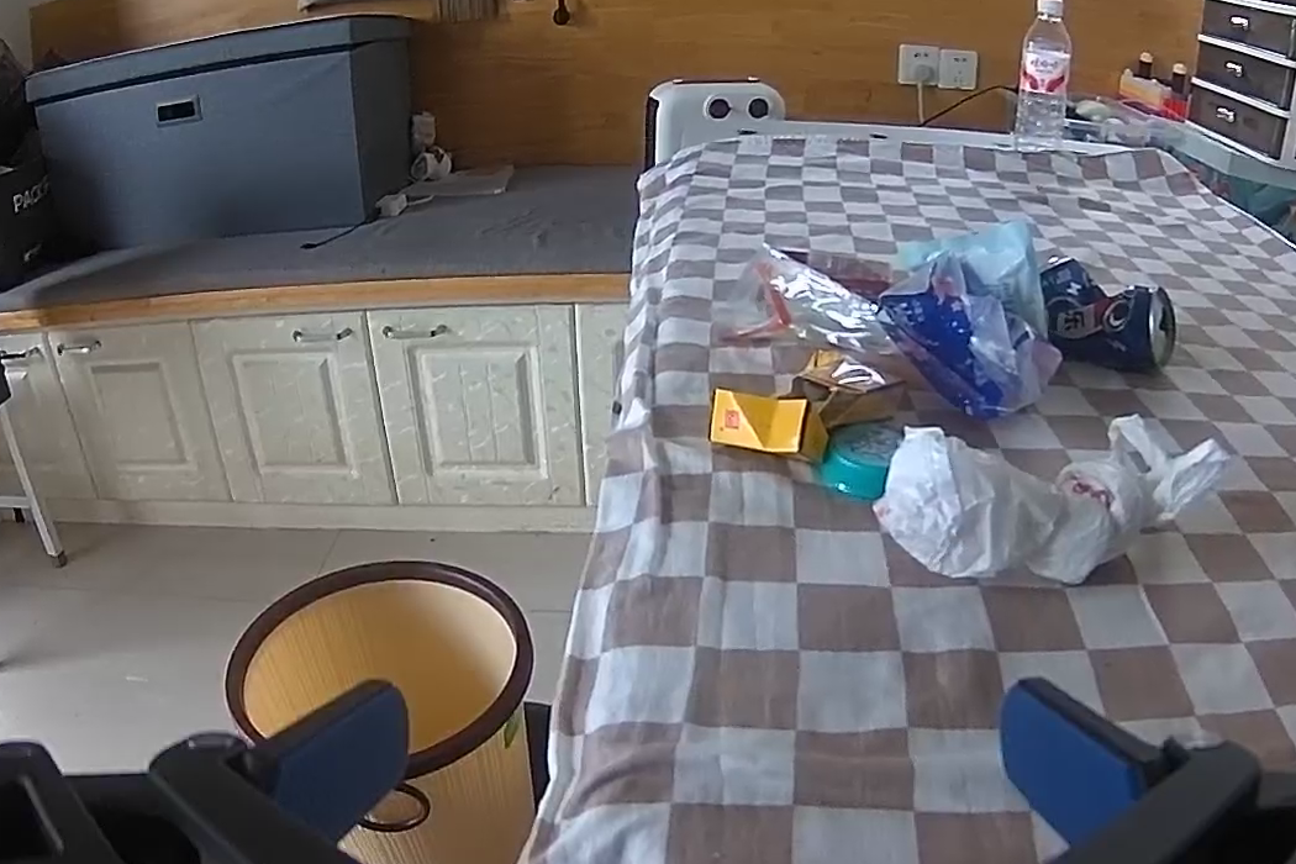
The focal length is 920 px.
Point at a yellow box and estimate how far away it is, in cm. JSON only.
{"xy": [770, 425], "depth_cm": 44.1}
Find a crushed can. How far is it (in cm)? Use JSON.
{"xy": [1127, 331], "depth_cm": 53.9}
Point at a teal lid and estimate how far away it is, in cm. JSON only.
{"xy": [860, 453], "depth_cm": 43.2}
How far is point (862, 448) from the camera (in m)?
0.44
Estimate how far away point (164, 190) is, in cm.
146.3
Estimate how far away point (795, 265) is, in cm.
55.9
